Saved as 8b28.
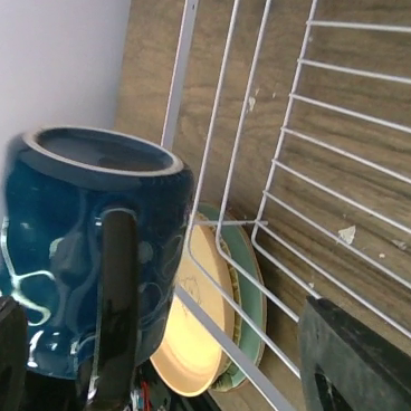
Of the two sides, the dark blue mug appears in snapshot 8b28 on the left.
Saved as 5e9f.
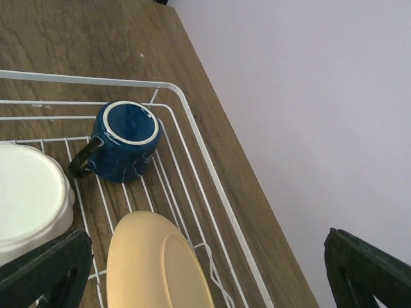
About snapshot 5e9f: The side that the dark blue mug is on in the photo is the left.
